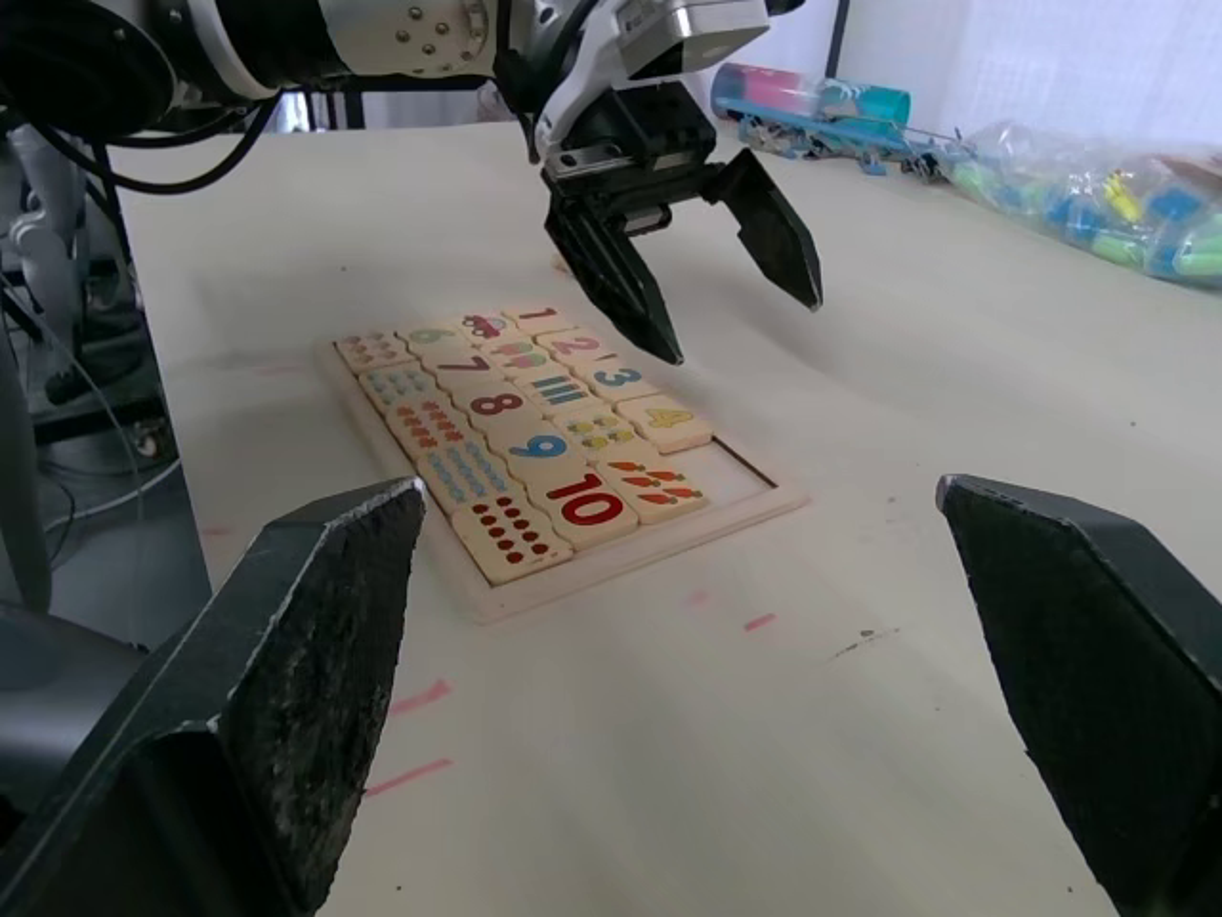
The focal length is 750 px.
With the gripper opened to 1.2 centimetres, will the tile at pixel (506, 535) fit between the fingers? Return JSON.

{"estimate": false}

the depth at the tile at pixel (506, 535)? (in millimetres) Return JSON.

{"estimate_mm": 237}

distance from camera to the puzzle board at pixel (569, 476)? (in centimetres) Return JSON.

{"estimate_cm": 26.6}

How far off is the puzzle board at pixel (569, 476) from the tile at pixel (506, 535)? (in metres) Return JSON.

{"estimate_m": 0.039}

